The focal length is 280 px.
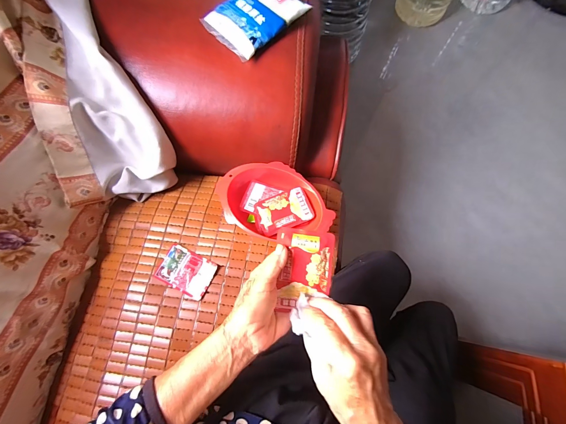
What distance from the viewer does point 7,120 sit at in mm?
444

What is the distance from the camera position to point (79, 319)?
526 mm

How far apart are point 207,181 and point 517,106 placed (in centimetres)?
149.8

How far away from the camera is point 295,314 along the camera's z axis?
31.4cm

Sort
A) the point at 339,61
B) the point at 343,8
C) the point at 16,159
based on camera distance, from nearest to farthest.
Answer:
the point at 16,159 → the point at 339,61 → the point at 343,8

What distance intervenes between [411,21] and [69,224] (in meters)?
1.558

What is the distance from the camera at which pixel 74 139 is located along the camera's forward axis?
0.488 meters

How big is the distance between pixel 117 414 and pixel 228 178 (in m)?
0.371

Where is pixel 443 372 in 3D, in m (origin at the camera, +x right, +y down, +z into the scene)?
(0.253, 0.254, 0.436)

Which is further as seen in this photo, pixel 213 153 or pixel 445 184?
pixel 445 184

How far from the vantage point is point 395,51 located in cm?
140.8

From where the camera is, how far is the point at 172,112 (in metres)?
0.502

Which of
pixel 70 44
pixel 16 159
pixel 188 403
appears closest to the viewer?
pixel 188 403

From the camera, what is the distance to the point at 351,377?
0.812 feet

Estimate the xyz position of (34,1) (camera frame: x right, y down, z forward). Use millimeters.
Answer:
(-428, -364, 477)

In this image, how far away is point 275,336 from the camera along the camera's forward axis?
30.1 cm

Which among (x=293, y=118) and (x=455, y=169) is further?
(x=455, y=169)

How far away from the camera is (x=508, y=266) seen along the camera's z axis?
91.0cm

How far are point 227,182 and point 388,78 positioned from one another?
137.7 centimetres

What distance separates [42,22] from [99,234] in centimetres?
38.4

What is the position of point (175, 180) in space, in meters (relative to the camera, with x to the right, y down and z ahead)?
(-0.226, -0.065, 0.578)

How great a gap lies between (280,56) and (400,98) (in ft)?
4.134

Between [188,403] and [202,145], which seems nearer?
[188,403]
